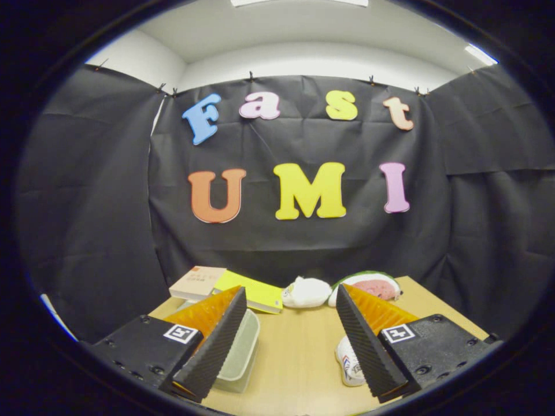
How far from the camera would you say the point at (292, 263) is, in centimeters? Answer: 88.5
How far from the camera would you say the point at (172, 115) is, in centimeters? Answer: 89.3
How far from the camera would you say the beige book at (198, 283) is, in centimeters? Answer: 58.2
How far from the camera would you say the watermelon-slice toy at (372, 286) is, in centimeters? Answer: 55.6
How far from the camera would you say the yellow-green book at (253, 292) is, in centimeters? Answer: 60.9
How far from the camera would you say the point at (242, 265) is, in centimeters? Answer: 90.4
